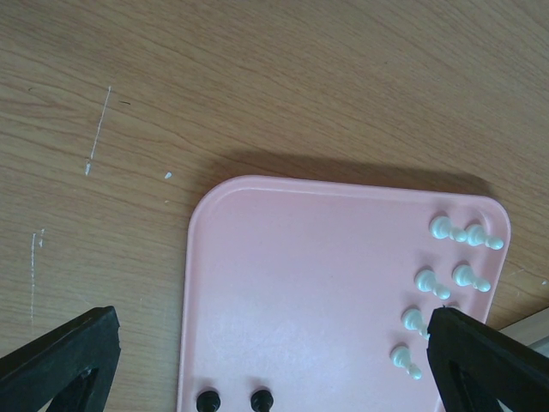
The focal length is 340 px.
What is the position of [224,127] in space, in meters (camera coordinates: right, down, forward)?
(-0.026, -0.044, 0.184)

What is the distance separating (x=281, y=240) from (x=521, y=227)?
191 millimetres

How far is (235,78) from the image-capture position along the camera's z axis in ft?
0.587

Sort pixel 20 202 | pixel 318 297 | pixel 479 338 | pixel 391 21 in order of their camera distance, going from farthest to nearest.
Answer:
pixel 318 297, pixel 391 21, pixel 20 202, pixel 479 338

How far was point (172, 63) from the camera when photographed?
0.557ft

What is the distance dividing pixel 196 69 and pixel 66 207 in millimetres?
99

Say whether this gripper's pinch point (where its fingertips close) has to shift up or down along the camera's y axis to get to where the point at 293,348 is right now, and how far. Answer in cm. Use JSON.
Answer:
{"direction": "down", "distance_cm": 6.2}

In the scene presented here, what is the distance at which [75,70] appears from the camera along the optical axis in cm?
16.1

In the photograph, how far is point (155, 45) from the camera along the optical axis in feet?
0.544

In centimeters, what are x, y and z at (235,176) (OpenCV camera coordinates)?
(-2.0, -1.8, 19.2)

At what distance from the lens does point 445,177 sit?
226 mm

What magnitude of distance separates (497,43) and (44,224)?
0.944 feet

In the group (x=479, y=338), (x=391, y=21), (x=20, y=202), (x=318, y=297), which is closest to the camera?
(x=479, y=338)

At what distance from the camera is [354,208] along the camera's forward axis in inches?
8.39

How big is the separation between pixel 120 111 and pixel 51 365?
0.134m

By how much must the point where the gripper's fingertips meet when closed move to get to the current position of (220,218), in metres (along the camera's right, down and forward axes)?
(-0.030, -0.028, 0.098)

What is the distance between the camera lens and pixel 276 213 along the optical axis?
0.201 metres

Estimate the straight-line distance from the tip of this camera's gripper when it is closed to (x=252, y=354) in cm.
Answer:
14.3

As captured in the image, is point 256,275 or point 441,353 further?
point 256,275

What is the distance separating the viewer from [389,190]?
20.8cm

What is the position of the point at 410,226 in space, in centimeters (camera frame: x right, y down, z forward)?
(9.4, 1.2, 22.6)

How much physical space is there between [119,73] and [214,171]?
6.8 cm

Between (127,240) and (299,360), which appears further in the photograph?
(299,360)

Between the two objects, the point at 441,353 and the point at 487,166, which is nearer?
the point at 441,353

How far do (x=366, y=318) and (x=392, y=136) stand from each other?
0.417ft

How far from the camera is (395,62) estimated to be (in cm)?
19.7

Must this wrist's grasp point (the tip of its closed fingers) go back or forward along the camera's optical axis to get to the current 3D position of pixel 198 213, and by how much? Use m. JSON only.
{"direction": "forward", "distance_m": 0.082}
